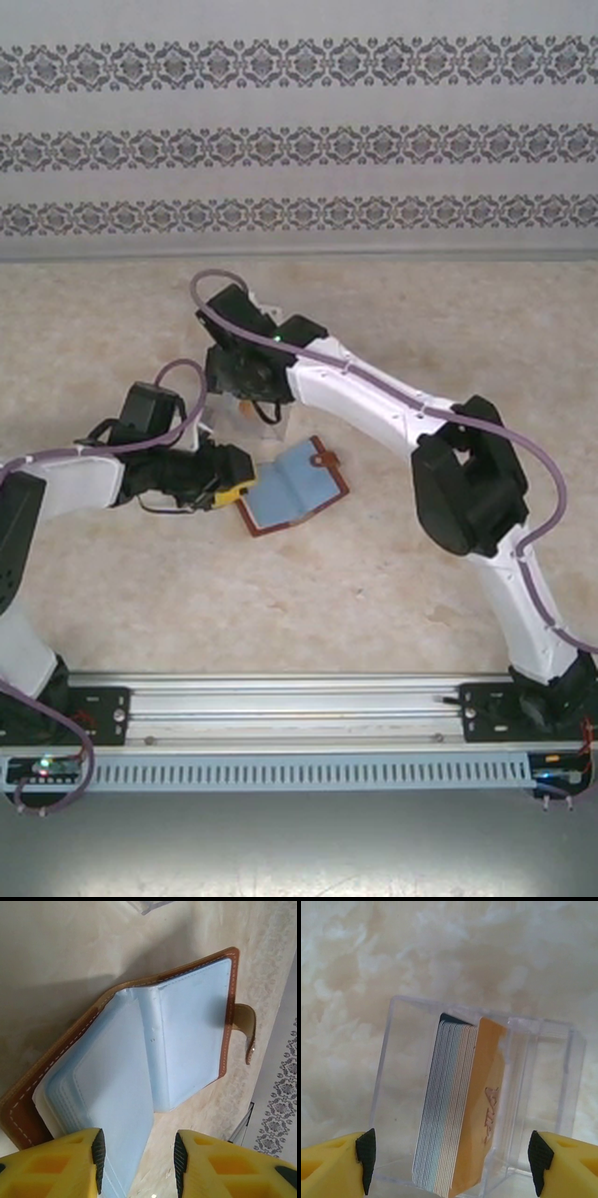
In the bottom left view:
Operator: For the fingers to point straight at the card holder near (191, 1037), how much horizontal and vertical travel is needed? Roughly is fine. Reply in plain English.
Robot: I'd say 0.03 m right and 0.01 m up.
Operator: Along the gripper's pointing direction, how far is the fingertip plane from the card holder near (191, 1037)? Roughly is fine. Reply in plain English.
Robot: About 0.07 m.
